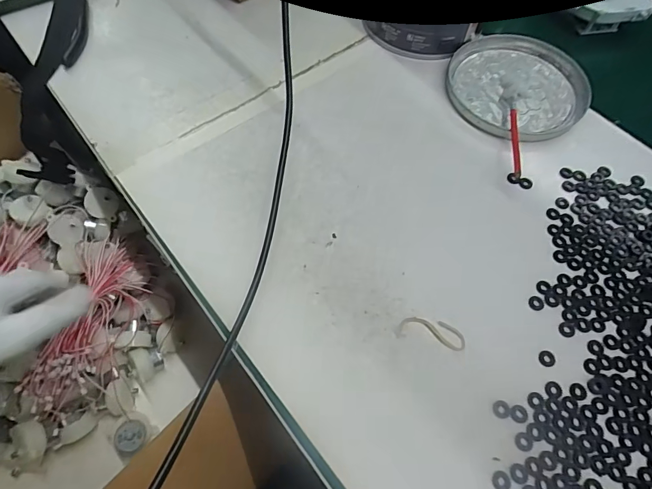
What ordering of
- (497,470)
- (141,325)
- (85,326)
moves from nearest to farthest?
(497,470) → (85,326) → (141,325)

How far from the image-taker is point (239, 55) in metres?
0.40

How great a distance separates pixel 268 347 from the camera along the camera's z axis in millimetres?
268

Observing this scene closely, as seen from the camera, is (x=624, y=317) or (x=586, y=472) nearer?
(x=586, y=472)

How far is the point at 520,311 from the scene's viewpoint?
0.29 metres

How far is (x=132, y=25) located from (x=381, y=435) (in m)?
0.46

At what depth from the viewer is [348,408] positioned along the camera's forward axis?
0.26 metres

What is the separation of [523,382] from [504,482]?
6.3 centimetres

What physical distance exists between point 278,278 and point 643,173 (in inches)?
12.56

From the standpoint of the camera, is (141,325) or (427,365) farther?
(141,325)

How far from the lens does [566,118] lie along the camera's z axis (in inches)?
14.56

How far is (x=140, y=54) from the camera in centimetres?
40.2

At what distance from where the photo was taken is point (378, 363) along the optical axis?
0.27 meters

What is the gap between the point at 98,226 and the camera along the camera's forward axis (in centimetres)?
42.5

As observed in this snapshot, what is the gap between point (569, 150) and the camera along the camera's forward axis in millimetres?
353

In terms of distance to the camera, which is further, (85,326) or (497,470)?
(85,326)

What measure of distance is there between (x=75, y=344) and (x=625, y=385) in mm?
428

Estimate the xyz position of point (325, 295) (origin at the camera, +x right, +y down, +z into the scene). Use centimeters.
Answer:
(-0.1, 3.7, 28.8)

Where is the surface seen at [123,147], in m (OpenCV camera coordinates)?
(-0.175, -0.084, 0.347)

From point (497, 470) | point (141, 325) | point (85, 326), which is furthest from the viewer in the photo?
point (141, 325)

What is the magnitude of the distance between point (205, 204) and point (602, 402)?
0.31 metres

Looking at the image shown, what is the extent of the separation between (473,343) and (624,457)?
106 mm

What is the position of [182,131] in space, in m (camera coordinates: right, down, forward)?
(-0.128, -0.101, 0.356)
